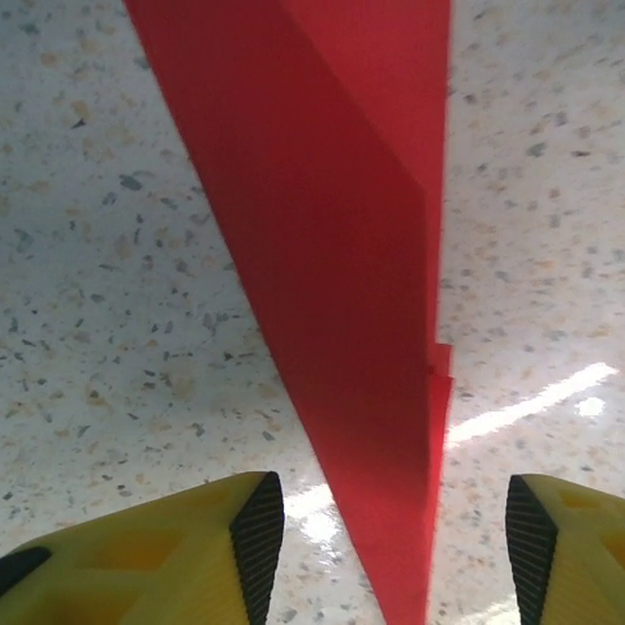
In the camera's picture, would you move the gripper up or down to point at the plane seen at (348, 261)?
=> up
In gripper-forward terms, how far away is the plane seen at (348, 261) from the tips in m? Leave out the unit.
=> 0.048
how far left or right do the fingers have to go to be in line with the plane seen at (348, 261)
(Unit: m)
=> left: 0.012
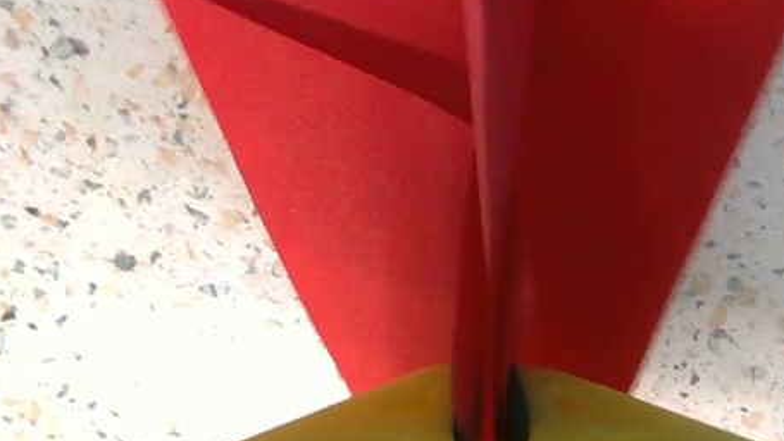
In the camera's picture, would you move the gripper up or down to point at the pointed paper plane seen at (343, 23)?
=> up
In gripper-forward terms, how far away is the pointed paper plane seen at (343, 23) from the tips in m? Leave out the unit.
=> 0.035
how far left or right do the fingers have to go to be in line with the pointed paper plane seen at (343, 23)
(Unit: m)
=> left: 0.023
